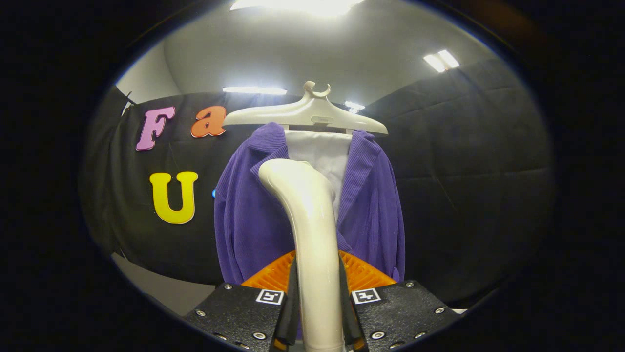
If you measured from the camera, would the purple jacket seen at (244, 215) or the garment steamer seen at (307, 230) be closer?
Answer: garment steamer
